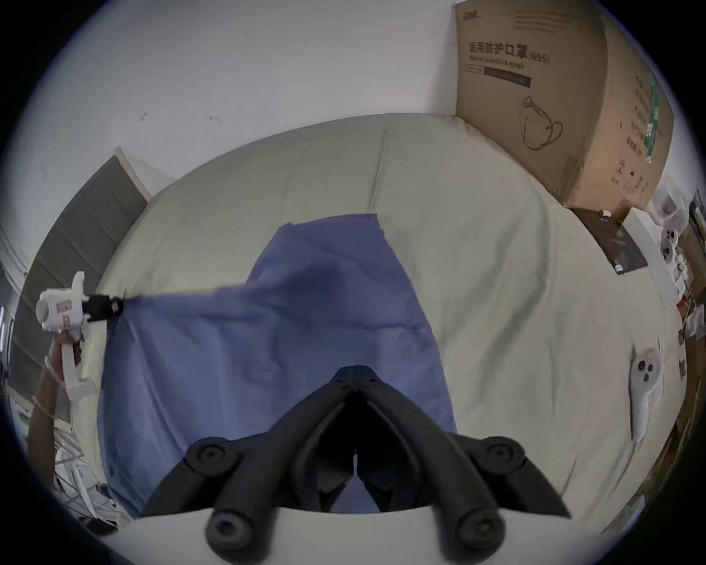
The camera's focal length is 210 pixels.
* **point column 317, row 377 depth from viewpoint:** 16.4 centimetres
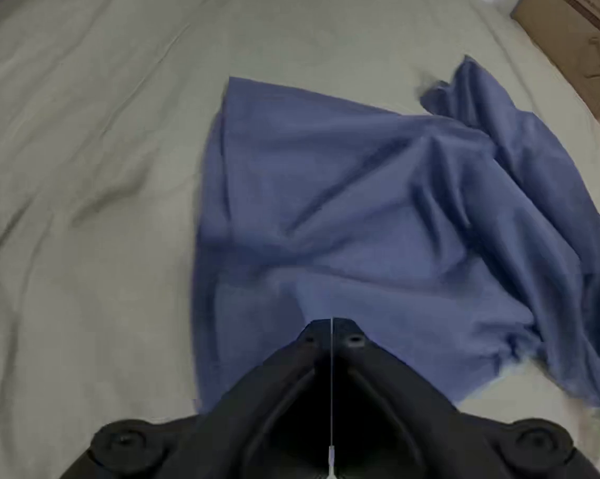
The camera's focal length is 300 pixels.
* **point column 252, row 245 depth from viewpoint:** 16.3 centimetres
